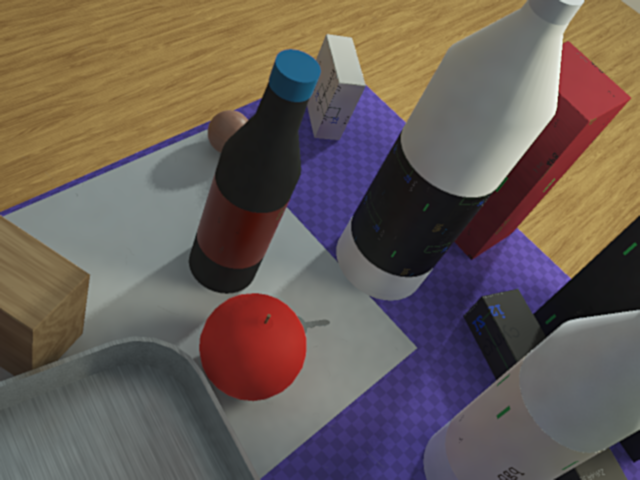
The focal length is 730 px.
Question: Which is the closer of the two, the bottle seen at <456, 148> or the box seen at <335, 88>?
Answer: the bottle

Question: What's the distance to the surface at <538, 414> from the camera position in centimetres?
Answer: 45.7 centimetres

Question: Tell me the distance between the surface at <313, 79> and the box seen at <335, 88>. I need it in centimetres.
Answer: 25.9 centimetres

Question: What's the length of the vector from the bottle seen at <456, 148> to the surface at <488, 374> in centimetres?
Answer: 24.0 centimetres

Question: Estimate the camera's range to the surface at <138, 179>. I need it in centimetres.
Answer: 66.3 centimetres

